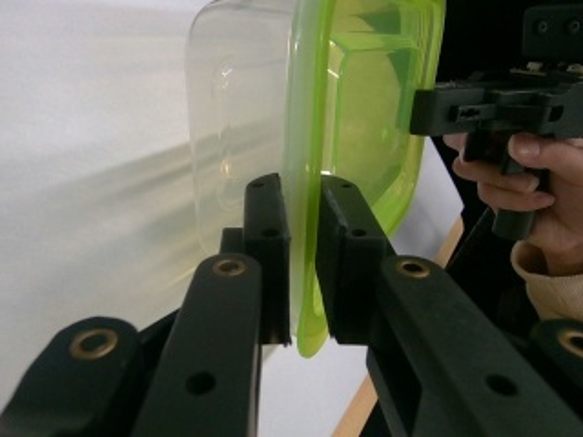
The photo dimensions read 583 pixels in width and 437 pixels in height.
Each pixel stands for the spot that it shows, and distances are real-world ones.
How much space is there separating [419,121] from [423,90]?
0.61 inches

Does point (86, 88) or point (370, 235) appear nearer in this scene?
point (370, 235)

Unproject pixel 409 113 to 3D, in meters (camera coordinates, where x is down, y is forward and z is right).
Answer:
(-0.055, 0.211, 0.062)

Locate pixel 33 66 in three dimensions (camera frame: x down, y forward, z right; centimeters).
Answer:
(-5.7, 14.2, -9.7)

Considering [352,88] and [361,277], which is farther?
[352,88]

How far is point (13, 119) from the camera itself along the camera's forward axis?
0.13 m

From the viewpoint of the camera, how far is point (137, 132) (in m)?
0.17

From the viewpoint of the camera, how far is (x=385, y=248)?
0.08 metres

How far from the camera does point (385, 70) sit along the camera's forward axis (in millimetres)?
189

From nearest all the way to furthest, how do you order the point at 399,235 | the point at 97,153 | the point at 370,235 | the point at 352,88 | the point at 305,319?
the point at 370,235 → the point at 305,319 → the point at 97,153 → the point at 352,88 → the point at 399,235

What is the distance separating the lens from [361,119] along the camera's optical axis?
0.631 ft

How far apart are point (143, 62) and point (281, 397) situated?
6.57 inches

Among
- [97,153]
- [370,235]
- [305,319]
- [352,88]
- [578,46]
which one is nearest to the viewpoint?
[370,235]

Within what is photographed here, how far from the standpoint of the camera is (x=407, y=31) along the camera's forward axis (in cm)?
18.7

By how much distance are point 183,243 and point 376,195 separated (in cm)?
10.6

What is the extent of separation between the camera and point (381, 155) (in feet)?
0.68

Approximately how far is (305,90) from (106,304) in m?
0.10

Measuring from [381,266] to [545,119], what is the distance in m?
0.18

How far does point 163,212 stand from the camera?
0.530ft

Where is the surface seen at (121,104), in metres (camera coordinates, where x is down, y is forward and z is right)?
(-0.049, 0.165, -0.073)

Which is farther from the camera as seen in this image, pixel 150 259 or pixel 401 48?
pixel 401 48

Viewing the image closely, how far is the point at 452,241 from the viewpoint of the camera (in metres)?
0.44

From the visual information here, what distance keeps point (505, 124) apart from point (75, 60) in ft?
0.70
